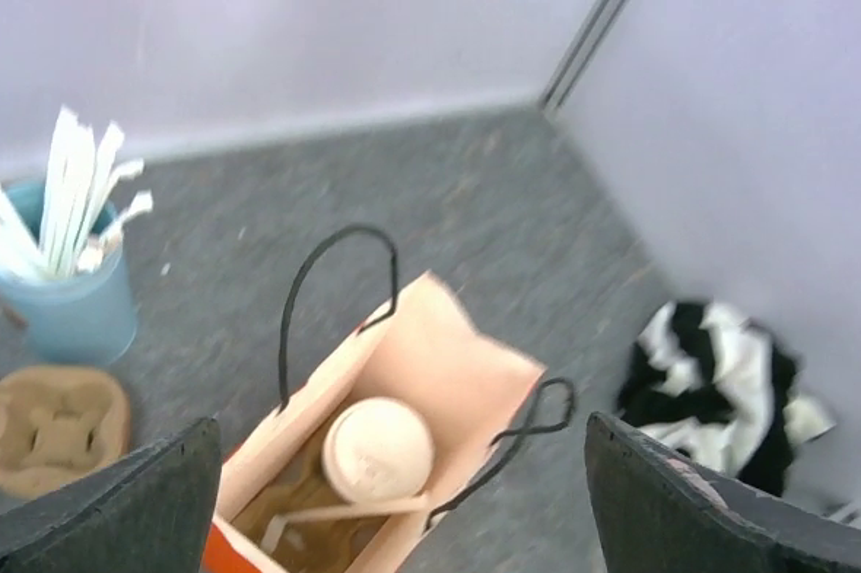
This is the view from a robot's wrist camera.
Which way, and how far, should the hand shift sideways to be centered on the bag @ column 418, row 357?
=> 0.4in right
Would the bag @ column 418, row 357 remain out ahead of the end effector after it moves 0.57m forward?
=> no
